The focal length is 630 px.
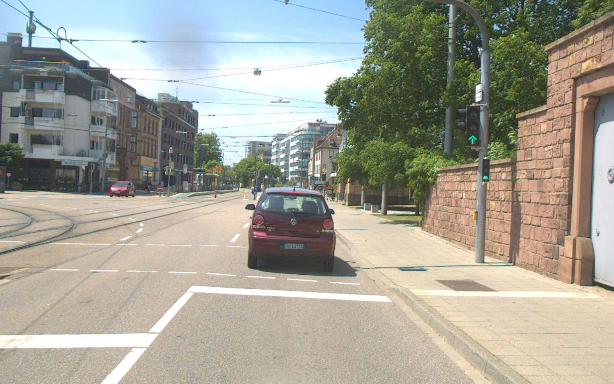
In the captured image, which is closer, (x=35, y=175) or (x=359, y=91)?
(x=359, y=91)

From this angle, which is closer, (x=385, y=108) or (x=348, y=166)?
(x=385, y=108)

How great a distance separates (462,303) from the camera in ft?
26.7

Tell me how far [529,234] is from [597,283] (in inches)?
90.1

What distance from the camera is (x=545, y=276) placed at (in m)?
11.0

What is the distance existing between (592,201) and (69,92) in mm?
66406

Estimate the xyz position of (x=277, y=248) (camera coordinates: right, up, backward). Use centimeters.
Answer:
(-50, -93, -1088)

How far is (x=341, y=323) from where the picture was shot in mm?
7242

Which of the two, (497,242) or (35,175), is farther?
(35,175)

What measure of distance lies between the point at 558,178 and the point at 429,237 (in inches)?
316

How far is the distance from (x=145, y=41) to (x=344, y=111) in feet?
33.3

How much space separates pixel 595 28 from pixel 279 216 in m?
5.82

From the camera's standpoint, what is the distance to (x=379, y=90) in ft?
77.5

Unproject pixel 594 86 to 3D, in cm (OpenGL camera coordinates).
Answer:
(450, 158, -989)

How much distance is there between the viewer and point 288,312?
7764 millimetres

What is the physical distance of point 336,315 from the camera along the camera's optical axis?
7.60 meters

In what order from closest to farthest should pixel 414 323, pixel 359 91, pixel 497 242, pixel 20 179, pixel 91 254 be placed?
pixel 414 323 → pixel 91 254 → pixel 497 242 → pixel 359 91 → pixel 20 179

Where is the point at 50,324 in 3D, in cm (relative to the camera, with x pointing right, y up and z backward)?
(-274, -135, -672)

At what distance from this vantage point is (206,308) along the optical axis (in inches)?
299

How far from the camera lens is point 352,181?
52.0m

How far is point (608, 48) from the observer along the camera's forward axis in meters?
9.38

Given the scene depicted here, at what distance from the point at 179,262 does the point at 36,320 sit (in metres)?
5.07

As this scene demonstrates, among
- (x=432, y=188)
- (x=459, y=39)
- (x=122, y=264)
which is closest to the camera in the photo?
(x=122, y=264)
